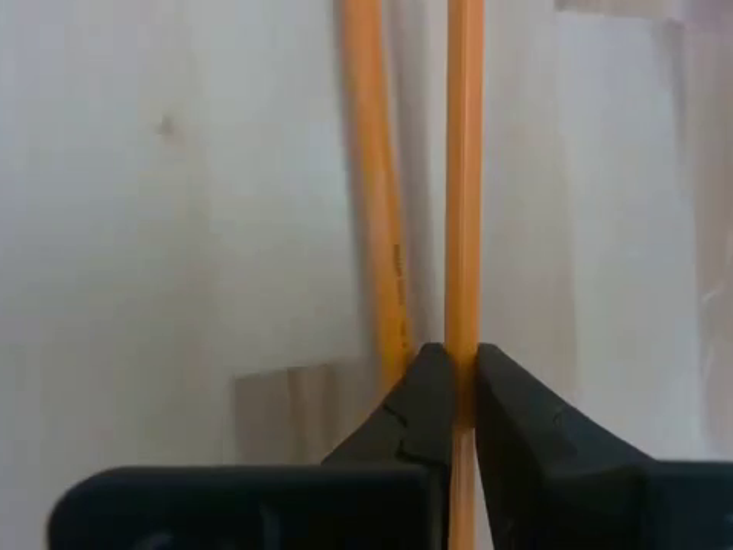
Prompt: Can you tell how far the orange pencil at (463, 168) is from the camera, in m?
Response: 0.107

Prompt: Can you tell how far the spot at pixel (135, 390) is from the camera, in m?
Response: 0.100

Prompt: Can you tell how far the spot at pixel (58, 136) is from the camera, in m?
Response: 0.095

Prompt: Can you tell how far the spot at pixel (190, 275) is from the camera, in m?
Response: 0.102

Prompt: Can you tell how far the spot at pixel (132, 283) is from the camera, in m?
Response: 0.099

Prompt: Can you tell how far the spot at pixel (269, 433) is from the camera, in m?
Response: 0.107

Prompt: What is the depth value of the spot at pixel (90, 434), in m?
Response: 0.098

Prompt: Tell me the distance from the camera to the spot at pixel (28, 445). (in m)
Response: 0.096

